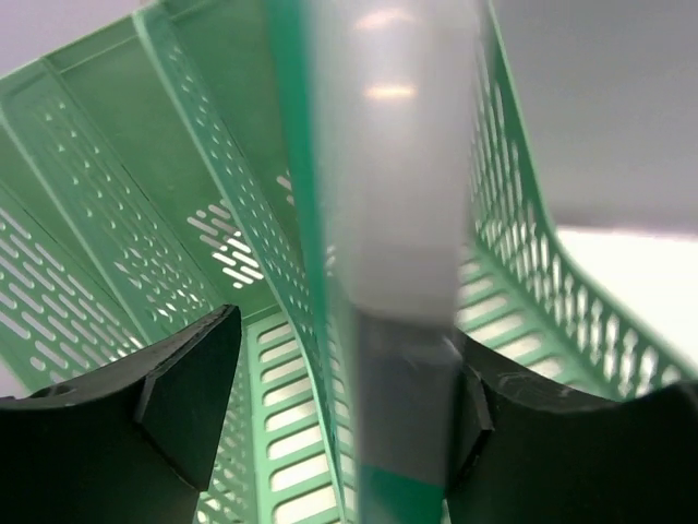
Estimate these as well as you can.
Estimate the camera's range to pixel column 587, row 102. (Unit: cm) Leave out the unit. 32.2
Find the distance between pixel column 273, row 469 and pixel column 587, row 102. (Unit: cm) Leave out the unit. 35.8
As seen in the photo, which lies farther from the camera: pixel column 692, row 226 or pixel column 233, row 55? pixel column 692, row 226
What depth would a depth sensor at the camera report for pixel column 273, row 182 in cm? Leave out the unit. 34.6
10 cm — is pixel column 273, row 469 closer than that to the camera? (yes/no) No.
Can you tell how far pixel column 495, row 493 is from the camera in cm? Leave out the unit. 7.2
